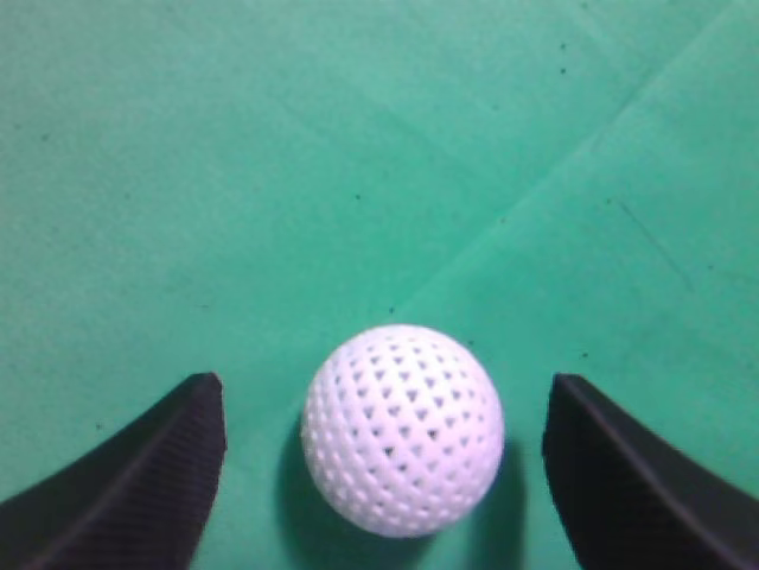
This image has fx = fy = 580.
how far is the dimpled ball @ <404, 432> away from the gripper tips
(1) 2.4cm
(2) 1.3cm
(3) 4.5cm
1
